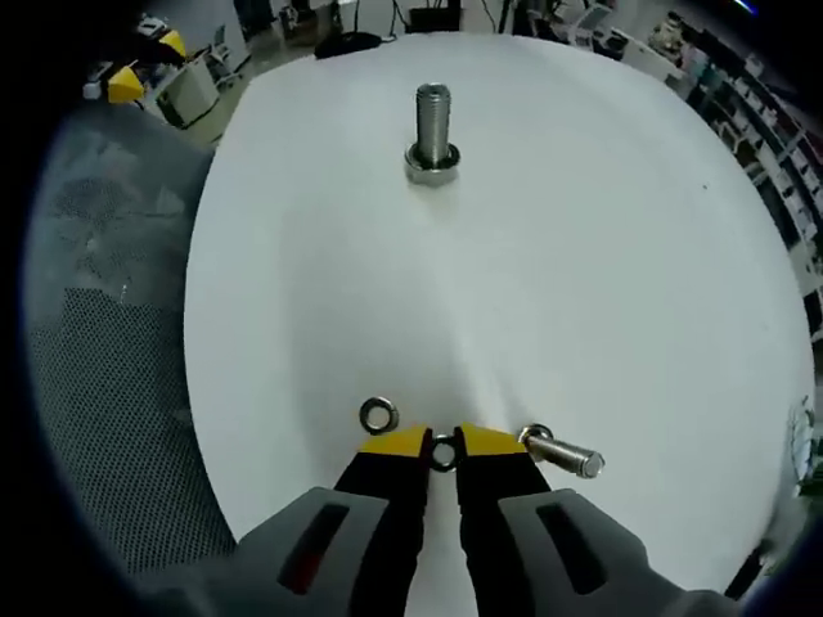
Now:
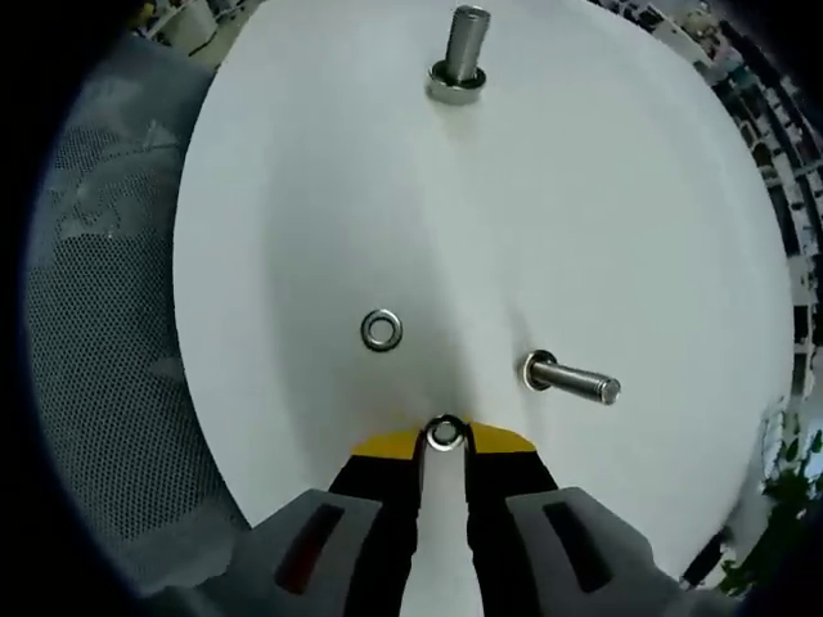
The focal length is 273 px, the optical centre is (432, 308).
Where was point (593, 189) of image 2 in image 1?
[578, 249]
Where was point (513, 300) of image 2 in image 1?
[504, 377]
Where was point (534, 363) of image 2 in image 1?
[529, 436]
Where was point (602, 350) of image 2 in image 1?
[601, 410]
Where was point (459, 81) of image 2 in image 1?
[435, 163]
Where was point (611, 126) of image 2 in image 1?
[591, 175]
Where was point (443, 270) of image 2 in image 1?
[432, 357]
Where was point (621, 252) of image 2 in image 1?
[613, 308]
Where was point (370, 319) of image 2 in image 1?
[369, 404]
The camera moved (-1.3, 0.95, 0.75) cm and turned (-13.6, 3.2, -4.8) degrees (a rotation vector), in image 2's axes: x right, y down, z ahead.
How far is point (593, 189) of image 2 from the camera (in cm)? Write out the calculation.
Match in image 1: (578, 249)
Lens distortion: too large to triangulate
Depth ≈ 14.0 cm
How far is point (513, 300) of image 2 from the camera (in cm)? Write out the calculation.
Match in image 1: (504, 377)
Lens distortion: small
With the camera's turn undone = (504, 377) rotated by (13.6, -3.2, 4.8) degrees = (483, 315)
Parallax in x = 483 - 513 = -30 px
Pixels from centre = 483 - 432 = 51 px
Depth = (focal length · move right - pixels from centre · move ahead) / parallax = (273 · (-1.3) - 51 · 0.75) / (-30) = (-354.9 - 38.25) / (-30) = -393.15 / (-30) = 13.1 cm
